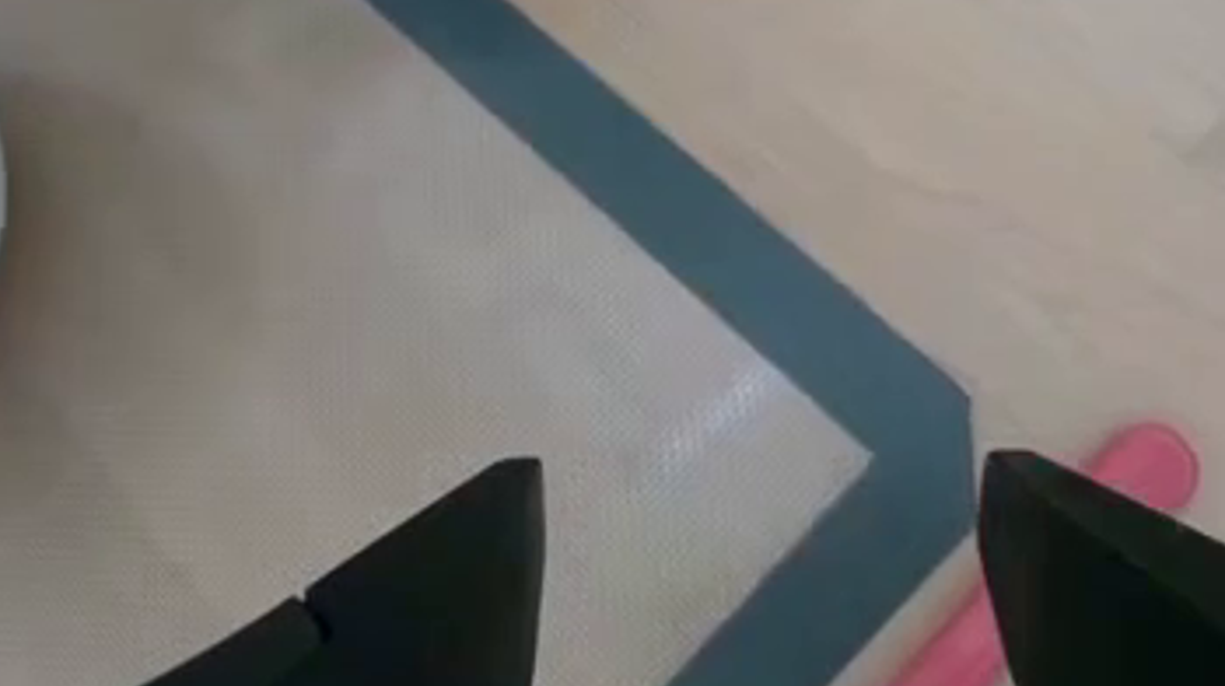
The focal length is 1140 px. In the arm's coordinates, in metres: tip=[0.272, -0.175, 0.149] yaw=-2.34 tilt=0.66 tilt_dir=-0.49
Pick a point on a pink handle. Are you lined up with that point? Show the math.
Pink handle: at (1146, 460)
Where the gripper would land if it went straight down: (842, 565)
Error right in the picture ~ 0.066 m
Error up in the picture ~ 0.021 m
Picture right, in the arm's axes = (cos(yaw), sin(yaw)) = (cos(-2.34), sin(-2.34)) = (-0.696, -0.718)
Picture up, in the arm's axes = (-sin(yaw), cos(yaw)) = (0.718, -0.696)
Move = error right * picture right + error up * picture up = 0.066 * (-0.696, -0.718) + 0.021 * (0.718, -0.696) = (-0.031, -0.062) m
Goal = tip + move = (0.272, -0.175) + (-0.031, -0.062) = (0.241, -0.237) m
Length of the move = sqrt((-0.031)**2 + (-0.062)**2) = 0.069 m
Lined up (within 0.02 m)? 0.069 >= 0.02, so no
